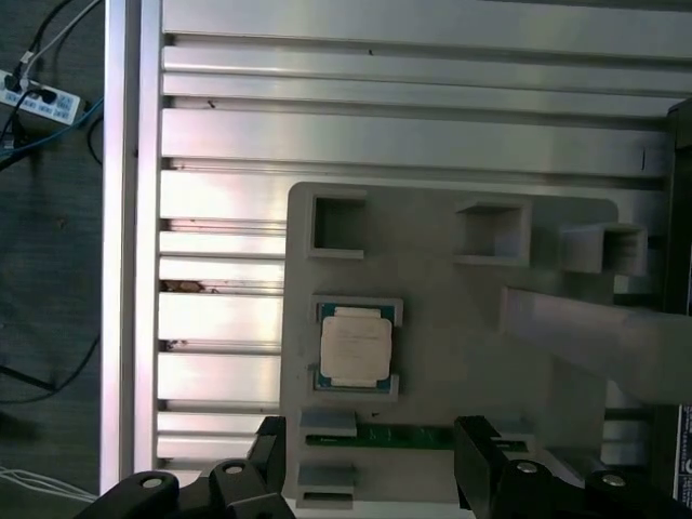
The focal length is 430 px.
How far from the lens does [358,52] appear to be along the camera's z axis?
10.95 inches

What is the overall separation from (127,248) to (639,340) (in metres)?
0.279

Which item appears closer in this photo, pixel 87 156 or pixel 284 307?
pixel 284 307

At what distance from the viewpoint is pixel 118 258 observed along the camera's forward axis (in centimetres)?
27.5

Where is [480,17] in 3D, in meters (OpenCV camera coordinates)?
(0.089, -0.162, 0.277)

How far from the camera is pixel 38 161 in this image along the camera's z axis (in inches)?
41.27

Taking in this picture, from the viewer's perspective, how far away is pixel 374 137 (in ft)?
0.914

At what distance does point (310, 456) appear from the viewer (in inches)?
10.96

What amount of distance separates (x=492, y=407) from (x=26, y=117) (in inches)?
48.99

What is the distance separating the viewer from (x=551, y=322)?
0.214 meters

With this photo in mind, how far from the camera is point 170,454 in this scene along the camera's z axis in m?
0.284

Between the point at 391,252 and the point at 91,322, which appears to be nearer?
the point at 391,252

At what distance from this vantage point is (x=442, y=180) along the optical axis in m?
0.282

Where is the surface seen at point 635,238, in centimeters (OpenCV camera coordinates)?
(16.7, -1.6, 24.3)

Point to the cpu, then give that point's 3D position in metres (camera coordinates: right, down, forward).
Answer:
[357,347], at (0.008, 0.050, 0.262)

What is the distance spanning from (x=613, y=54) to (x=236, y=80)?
249 millimetres

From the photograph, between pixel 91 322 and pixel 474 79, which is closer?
pixel 474 79

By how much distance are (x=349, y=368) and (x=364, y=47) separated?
0.676 feet
